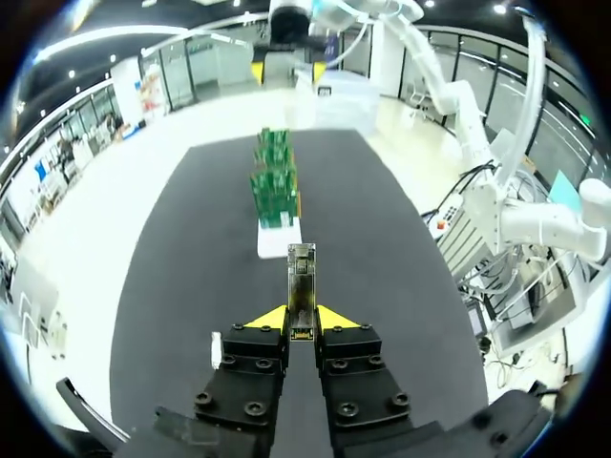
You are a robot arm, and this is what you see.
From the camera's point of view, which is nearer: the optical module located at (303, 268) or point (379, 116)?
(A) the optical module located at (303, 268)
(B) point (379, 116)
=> A
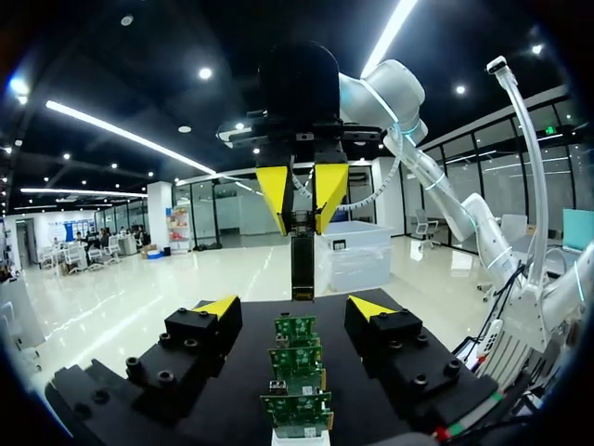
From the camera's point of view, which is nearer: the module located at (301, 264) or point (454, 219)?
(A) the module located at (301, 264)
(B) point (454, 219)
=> A
